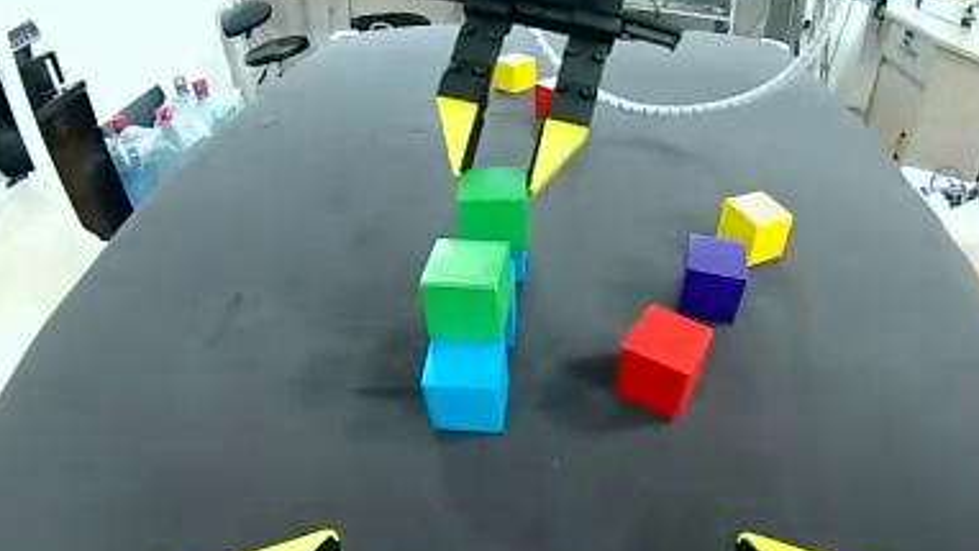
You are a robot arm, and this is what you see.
Suppose a robot labels objects in order along a horizontal pass, and the blue cube located at 467,372 gets a later label than the red cube located at 667,347. Did it start at the right or left?
A) left
B) right
B)
In Hebrew reading order, which of the green cube located at 467,283 or the red cube located at 667,347 would be read last?
A) the green cube
B) the red cube
A)
Suppose the yellow cube located at 752,219 is dragged straight away from the blue cube located at 467,372. Which way does it move in the camera's view, right or left?
A) right
B) left
A)
Suppose the picture is spun 180°: on which side of the green cube located at 467,283 does the yellow cube located at 752,219 land, right or left?
A) right
B) left
B)
Which side of centre would the purple cube located at 718,262 appear on in a copy of this photo wrongly mirrored left-to-right twice, left or right?
A) left
B) right
B)
If pixels are streamed from the bottom row upward, does the purple cube located at 718,262 arrive before the red cube located at 667,347?
A) yes
B) no
B)
